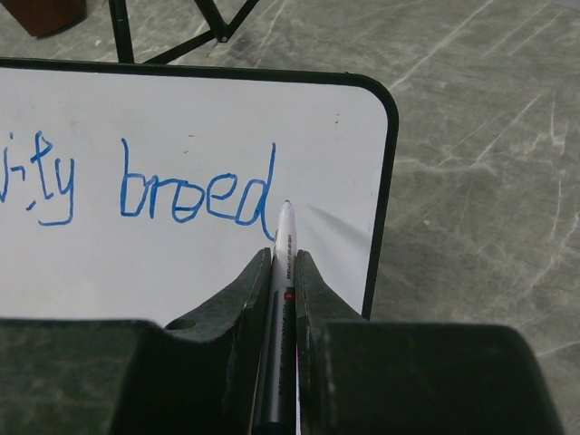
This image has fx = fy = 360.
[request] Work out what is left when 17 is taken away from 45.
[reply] 28
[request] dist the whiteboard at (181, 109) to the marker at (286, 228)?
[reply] 0.102m
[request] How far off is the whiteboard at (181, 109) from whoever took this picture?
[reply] 0.206m
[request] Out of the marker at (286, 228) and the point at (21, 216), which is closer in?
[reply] the marker at (286, 228)
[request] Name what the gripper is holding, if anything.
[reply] A slim marker
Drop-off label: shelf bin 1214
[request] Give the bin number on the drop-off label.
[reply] 1214
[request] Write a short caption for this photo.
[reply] Robot gripper writing on a whiteboard
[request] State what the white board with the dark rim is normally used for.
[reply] It is used for writing or drawing things that can be wiped off later.
